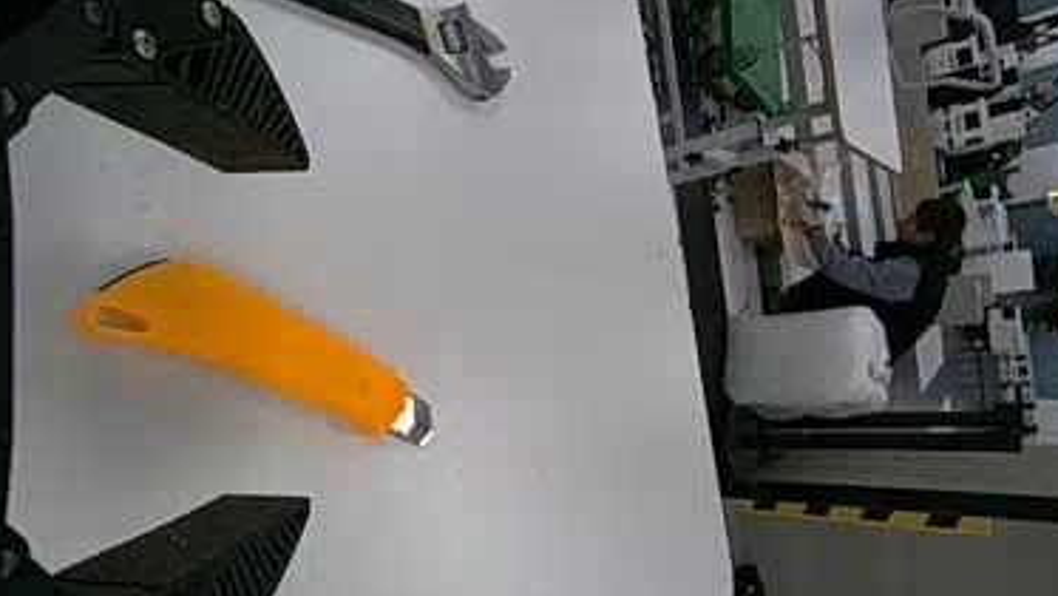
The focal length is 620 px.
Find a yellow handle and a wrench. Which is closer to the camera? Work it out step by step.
Yellow handle: pixel (180, 310), depth: about 20.1 cm
Wrench: pixel (441, 32), depth: about 31.6 cm
Comparison: 20.1 < 31.6
Closer to the camera: yellow handle
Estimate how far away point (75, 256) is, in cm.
19.5
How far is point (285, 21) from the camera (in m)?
0.262
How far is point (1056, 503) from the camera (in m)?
1.171
